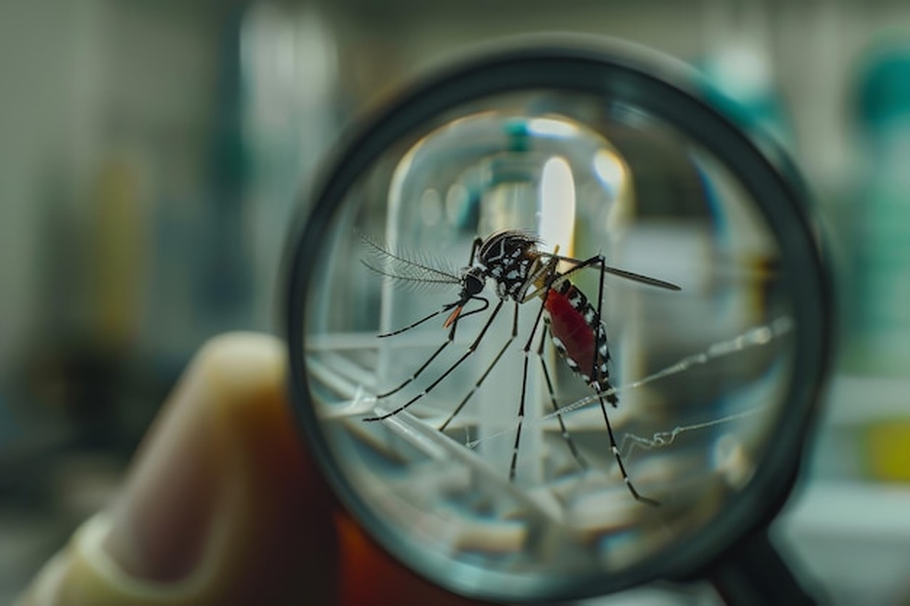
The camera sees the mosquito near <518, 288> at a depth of 3.4 centimeters.
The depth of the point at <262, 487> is 4.6 centimeters.
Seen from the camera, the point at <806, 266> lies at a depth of 3.6 centimeters.
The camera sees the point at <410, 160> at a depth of 3.8 centimeters.
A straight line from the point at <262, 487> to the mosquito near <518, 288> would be 1.6 centimeters long.
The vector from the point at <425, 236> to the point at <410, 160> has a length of 0.3 centimeters.
